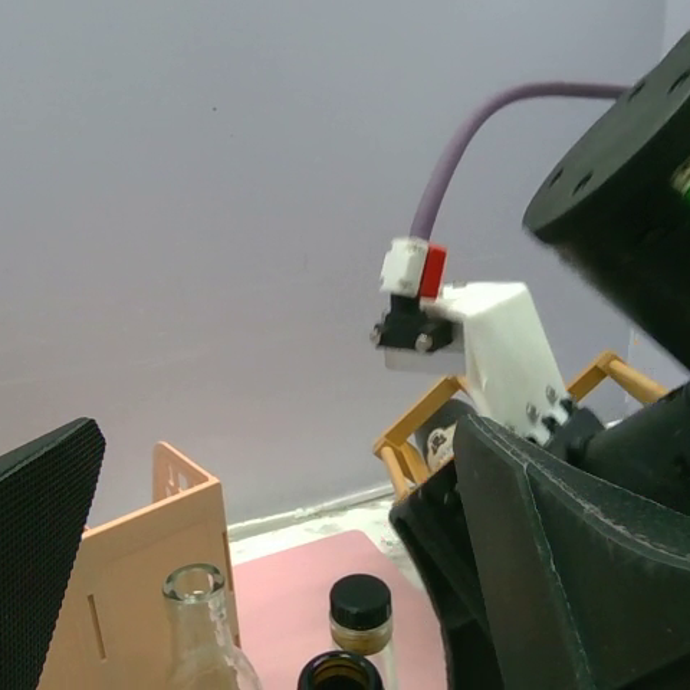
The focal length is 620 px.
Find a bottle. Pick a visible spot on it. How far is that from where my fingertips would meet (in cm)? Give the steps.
Where the fingertips would meet: pixel (275, 431), depth ≈ 14.9 cm
Bottle: pixel (361, 600), depth ≈ 27.9 cm
Forward = object depth - fingertip depth = 27.9 - 14.9 = 13.0 cm
Right of the fingertips ≈ 3.2 cm
Down from the fingertips ≈ 9.3 cm
Distance = sqrt(forward^2 + right^2 + down^2) = sqrt(13.0^2 + 3.2^2 + 9.3^2) = 16.3 cm
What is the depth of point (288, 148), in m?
0.678
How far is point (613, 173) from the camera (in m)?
0.127
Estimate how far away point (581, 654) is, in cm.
8.7
